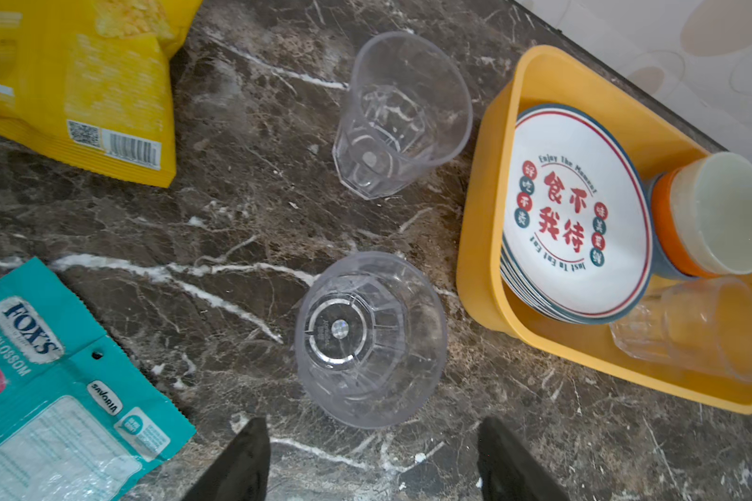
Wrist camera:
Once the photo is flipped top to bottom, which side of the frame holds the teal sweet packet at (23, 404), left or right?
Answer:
left
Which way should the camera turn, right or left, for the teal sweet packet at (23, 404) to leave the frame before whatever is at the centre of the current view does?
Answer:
right
